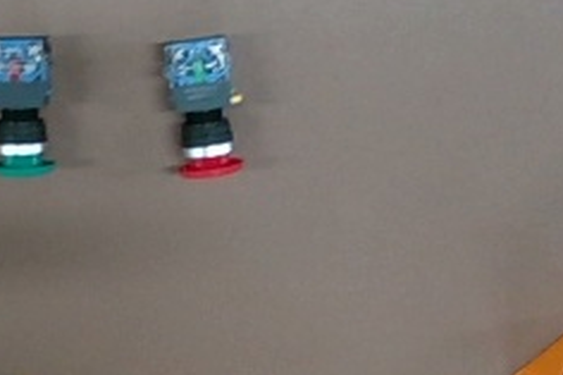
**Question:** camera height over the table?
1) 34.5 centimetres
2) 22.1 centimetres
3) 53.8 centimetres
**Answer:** 3

